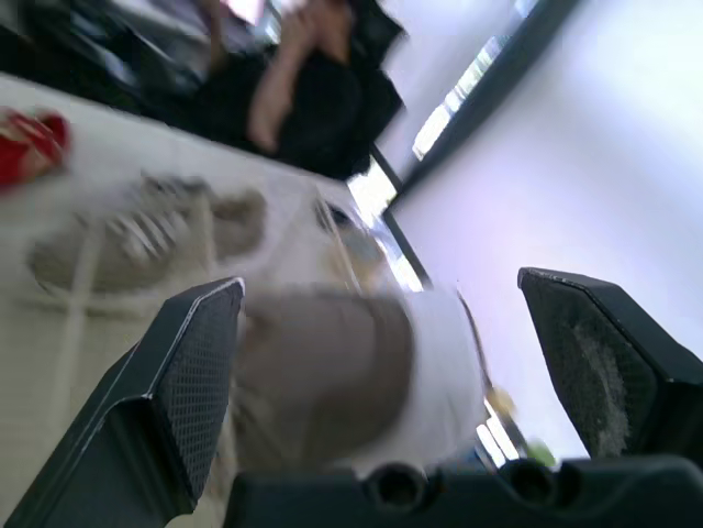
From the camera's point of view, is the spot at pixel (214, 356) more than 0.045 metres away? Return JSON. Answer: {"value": true}
